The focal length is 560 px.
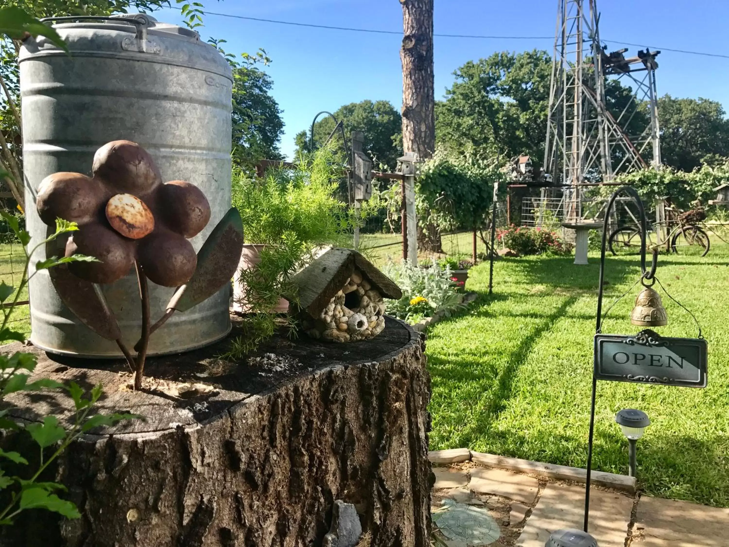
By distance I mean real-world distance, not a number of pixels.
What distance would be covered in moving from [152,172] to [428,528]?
4.75ft

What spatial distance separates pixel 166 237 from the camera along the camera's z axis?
44.8 inches

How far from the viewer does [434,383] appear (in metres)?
4.25

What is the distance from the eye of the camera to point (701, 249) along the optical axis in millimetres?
12797

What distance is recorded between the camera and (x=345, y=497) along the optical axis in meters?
1.51

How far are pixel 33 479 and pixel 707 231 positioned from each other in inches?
768

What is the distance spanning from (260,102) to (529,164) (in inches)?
809

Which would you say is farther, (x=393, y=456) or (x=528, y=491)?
(x=528, y=491)

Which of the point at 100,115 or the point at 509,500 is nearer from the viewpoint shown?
the point at 100,115

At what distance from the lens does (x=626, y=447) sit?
3.20 m

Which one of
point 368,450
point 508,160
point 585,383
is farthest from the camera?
point 508,160

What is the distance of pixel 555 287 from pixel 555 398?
4.81 meters

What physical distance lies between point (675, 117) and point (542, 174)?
33145 millimetres

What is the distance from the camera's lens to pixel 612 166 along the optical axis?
108 feet

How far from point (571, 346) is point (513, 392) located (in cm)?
137

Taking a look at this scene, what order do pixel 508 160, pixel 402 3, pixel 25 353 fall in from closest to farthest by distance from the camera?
1. pixel 25 353
2. pixel 402 3
3. pixel 508 160

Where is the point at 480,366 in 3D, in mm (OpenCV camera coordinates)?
(963, 768, 4637)

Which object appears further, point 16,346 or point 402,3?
point 402,3

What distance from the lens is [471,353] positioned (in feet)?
16.4

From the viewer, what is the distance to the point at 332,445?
147 centimetres

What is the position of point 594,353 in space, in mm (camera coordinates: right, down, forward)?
(824, 287, 2002)

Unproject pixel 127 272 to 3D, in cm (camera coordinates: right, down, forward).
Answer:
(-47, 0, 112)

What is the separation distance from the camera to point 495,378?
14.4 ft
